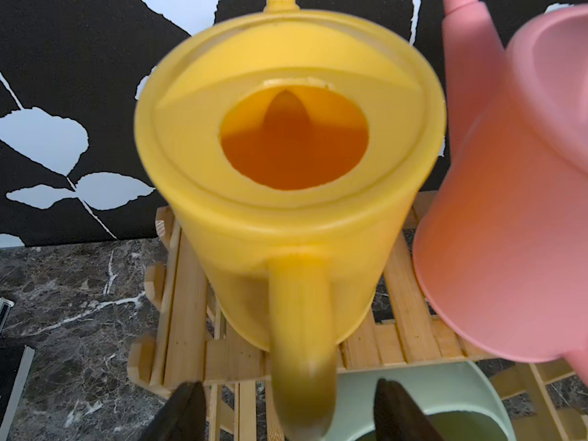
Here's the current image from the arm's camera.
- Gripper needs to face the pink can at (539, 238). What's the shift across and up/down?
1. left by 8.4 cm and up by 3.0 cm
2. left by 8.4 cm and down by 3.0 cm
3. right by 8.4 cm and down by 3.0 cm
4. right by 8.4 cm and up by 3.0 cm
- 4
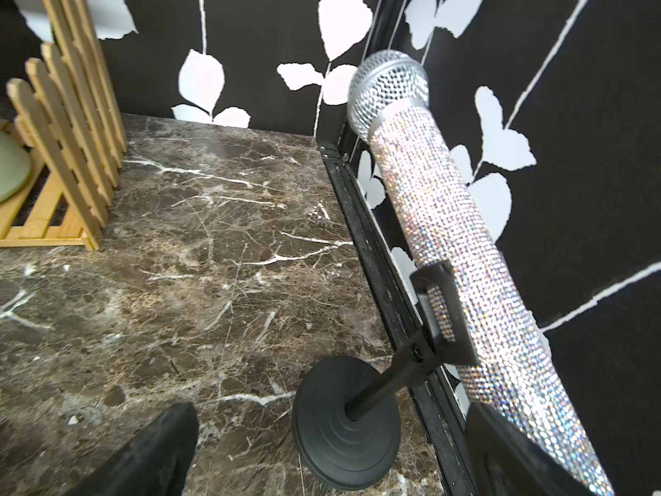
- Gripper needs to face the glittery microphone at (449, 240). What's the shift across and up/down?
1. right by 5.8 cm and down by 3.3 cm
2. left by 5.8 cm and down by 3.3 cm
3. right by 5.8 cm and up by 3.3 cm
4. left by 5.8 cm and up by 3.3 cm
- 3
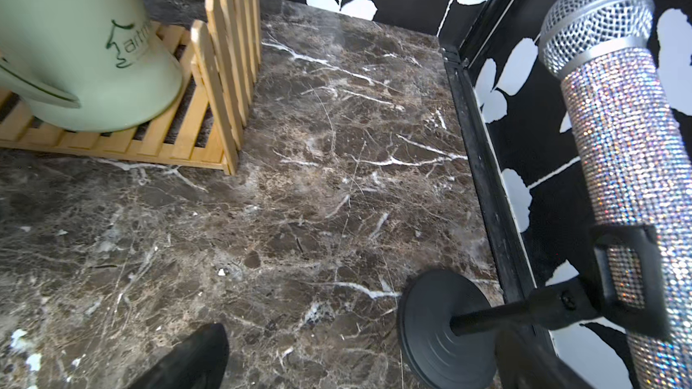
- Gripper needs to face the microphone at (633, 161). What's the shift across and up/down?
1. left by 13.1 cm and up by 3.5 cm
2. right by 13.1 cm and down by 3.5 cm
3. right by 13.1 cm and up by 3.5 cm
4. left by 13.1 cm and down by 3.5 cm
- 3
